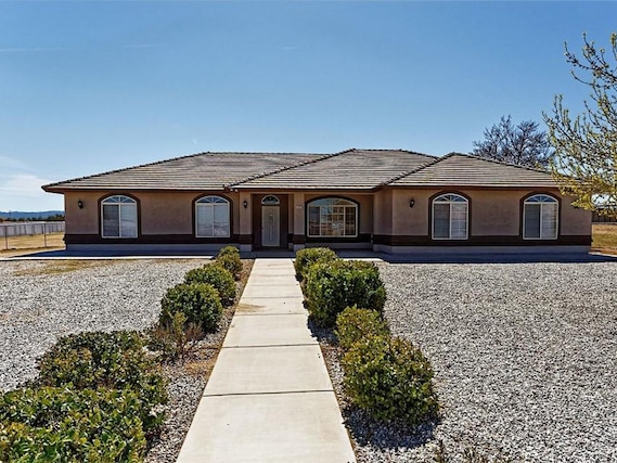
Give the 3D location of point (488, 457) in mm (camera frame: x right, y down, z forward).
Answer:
(1369, 1714, 3418)

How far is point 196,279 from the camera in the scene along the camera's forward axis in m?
8.41

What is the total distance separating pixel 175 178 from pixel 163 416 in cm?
1850

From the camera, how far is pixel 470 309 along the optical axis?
845 cm

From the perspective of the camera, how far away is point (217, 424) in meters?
3.94

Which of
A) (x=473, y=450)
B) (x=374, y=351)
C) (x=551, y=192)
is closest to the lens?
(x=473, y=450)

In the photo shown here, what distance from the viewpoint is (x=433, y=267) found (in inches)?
570

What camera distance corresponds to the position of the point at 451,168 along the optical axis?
1971 cm

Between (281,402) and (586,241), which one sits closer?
(281,402)

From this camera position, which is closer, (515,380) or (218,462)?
(218,462)

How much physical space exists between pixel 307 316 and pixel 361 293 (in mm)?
1226

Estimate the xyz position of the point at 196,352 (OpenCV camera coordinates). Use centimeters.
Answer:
(-147, 160, 601)

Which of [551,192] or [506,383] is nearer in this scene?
[506,383]

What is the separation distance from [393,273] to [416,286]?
2.20 meters

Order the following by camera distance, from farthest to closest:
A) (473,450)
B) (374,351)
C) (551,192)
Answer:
(551,192) > (374,351) > (473,450)

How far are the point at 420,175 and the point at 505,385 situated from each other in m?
14.8

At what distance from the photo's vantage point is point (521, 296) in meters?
9.65

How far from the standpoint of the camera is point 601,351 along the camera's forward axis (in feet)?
19.7

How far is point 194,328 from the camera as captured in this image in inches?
253

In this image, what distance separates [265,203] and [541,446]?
60.3ft

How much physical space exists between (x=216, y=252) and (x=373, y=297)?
1321 centimetres

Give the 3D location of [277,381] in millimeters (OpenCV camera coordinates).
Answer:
(-338, 1616, 4917)

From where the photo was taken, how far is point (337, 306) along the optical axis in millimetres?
6995
